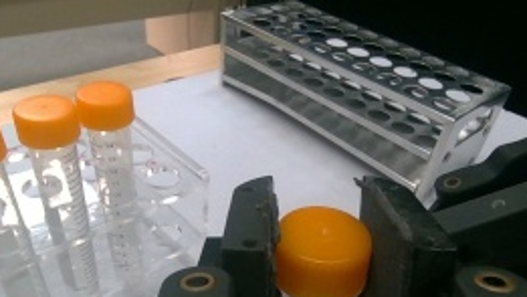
Q1. Going by the photo, to move the orange cap at column 324, row 243 to where the long perforated rack at column 404, row 130 is, would you go right or left?
A1. right

Q2. From the camera's point of view, does the long perforated rack at column 404, row 130 need to move closer or farther to get to the orange cap at column 324, row 243?
A2. closer

